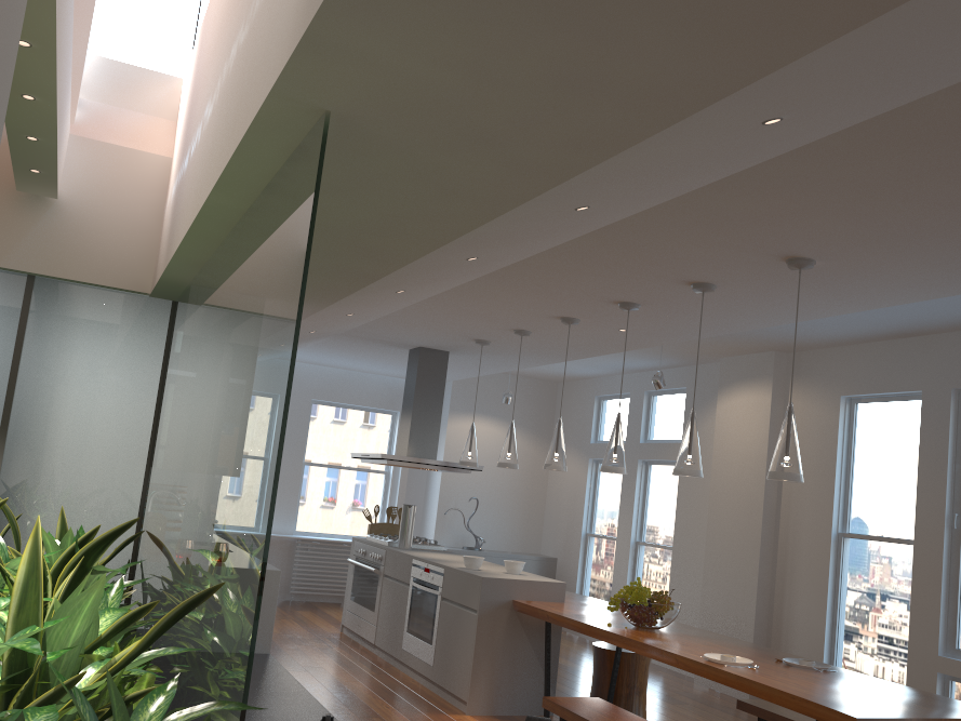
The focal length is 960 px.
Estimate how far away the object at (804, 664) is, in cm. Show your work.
Endpoints: (781, 659), (834, 669)
Actual size ≈ 25.3 cm
Apparent size = √((834 - 781)² + (669 - 659)²) = 54 px
Depth = focal length × actual size / apparent size = 960 × 25.3 / 54 = 449.8 cm
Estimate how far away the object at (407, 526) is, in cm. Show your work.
Endpoints: (410, 503), (404, 549)
Actual size ≈ 36.7 cm
Apparent size = √((410 - 404)² + (549 - 503)²) = 46 px
Depth = focal length × actual size / apparent size = 960 × 36.7 / 46 = 765.9 cm
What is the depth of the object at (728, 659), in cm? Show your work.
Endpoints: (702, 655), (754, 664)
Actual size ≈ 23.8 cm
Apparent size = √((754 - 702)² + (664 - 655)²) = 53 px
Depth = focal length × actual size / apparent size = 960 × 23.8 / 53 = 431.1 cm
